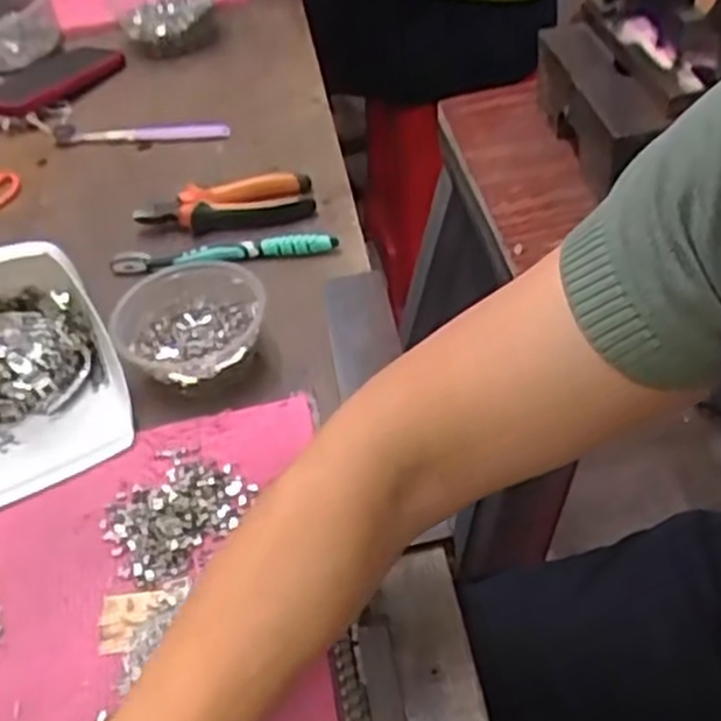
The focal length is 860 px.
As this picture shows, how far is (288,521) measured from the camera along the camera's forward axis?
1.217ft

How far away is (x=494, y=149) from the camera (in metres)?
0.826

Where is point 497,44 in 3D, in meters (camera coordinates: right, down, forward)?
(0.229, -0.527, 1.439)

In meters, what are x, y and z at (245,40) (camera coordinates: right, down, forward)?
(-0.136, -0.378, 1.016)

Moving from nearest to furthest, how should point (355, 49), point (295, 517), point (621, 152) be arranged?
1. point (295, 517)
2. point (621, 152)
3. point (355, 49)

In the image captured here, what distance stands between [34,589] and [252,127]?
0.519 metres

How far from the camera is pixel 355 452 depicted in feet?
1.245

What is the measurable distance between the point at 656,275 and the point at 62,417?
41.8 cm

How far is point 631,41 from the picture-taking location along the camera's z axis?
77.7 centimetres

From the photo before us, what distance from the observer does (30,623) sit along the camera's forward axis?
1.570 feet

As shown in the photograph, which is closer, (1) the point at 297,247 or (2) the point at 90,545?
(2) the point at 90,545

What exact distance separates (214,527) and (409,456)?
0.569 feet

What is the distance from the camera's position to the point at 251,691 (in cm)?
35.1

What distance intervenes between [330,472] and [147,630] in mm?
165

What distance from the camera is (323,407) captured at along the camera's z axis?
0.584m

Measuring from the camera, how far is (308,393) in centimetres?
58.2

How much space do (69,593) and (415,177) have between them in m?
1.116

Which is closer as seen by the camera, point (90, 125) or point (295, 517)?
point (295, 517)

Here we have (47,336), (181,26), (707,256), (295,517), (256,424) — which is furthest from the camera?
(181,26)

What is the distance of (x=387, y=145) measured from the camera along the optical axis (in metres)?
1.457

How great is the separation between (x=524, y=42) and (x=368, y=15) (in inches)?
12.53

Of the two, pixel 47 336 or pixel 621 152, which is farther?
pixel 621 152

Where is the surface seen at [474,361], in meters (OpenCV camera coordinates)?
(0.048, 0.001, 0.365)
